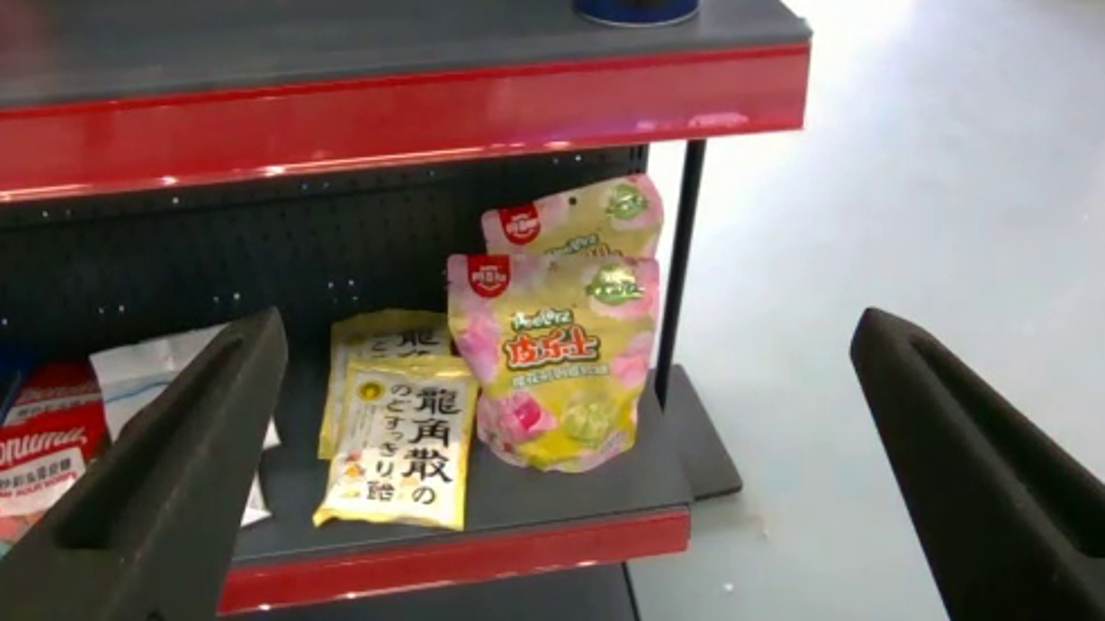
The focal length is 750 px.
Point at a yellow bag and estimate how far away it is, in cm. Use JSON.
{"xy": [403, 451], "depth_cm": 68.9}
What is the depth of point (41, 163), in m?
0.338
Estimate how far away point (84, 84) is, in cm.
34.3
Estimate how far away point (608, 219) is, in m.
0.669
